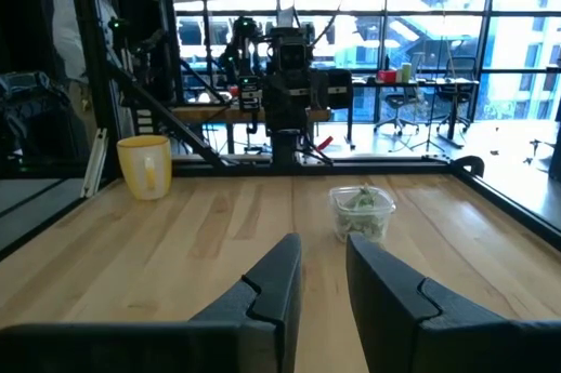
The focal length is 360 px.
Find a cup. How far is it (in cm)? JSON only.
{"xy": [144, 149], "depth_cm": 58.4}
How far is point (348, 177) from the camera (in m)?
0.749
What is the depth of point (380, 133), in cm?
415.5
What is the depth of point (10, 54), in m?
2.651
